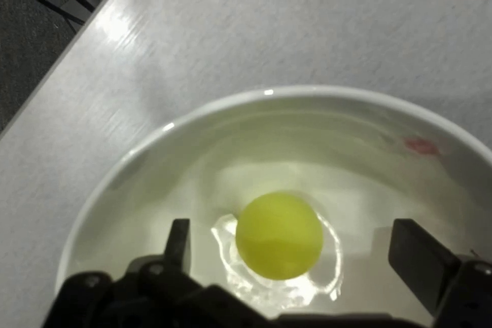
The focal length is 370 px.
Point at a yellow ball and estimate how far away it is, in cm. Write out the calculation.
Position in the image: (279, 231)
Opposite edges: (259, 196), (298, 275)
Apparent span = √((298 − 259)² + (275 − 196)²) = 88 px
True span ≈ 3.9 cm
Depth = focal length × true span / apparent span = 370 × 3.9 / 88 = 16.4 cm
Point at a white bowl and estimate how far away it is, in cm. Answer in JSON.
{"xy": [340, 145], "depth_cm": 15.2}
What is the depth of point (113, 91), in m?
0.191
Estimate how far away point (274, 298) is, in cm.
19.9
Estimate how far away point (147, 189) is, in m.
0.153
